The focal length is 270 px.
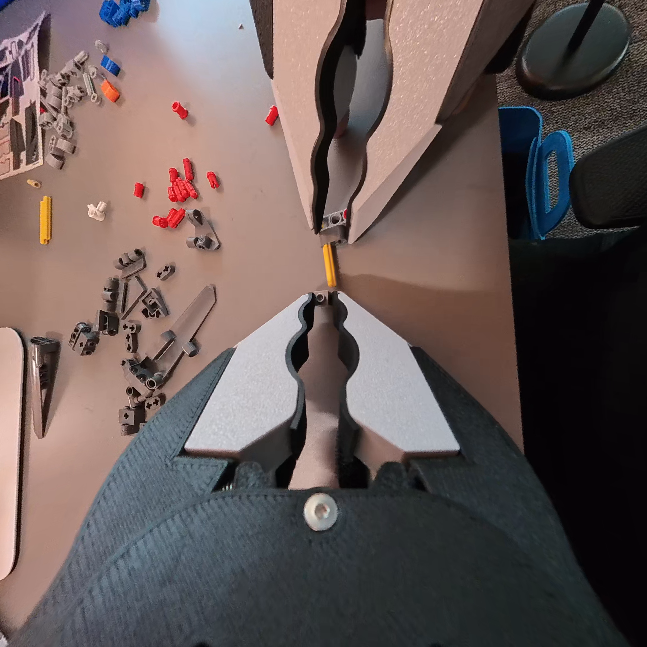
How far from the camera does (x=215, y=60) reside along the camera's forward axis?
7.54 inches

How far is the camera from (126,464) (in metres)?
0.061

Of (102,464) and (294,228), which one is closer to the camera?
(294,228)

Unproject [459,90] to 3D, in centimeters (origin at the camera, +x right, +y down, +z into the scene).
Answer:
(4.4, -7.4, 8.7)

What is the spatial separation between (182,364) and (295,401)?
146 mm

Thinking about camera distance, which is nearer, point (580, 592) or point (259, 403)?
point (580, 592)

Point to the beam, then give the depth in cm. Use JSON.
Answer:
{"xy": [334, 224], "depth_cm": 15.1}

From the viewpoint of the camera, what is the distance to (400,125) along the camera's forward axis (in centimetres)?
9.9

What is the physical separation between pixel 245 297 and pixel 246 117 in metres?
0.120

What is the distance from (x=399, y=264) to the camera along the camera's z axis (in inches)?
5.65

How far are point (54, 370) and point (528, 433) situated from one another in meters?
0.365

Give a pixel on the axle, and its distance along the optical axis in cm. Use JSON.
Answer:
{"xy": [329, 266], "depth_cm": 15.0}

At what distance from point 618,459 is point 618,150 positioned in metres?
0.248

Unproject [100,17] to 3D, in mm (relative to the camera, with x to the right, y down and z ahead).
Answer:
(-195, -267, 237)

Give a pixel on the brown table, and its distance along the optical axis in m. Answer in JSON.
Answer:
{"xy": [245, 266], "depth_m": 0.176}

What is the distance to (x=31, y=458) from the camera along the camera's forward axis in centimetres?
24.0

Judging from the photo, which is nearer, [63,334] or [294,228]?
[294,228]

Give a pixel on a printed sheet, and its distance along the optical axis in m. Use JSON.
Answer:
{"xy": [21, 105], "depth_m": 0.268}

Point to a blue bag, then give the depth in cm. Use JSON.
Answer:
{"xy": [546, 175], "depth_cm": 53.6}

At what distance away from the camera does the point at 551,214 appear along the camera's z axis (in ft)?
1.663

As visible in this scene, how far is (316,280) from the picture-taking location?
0.159 meters

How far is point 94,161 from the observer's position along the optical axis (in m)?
0.230
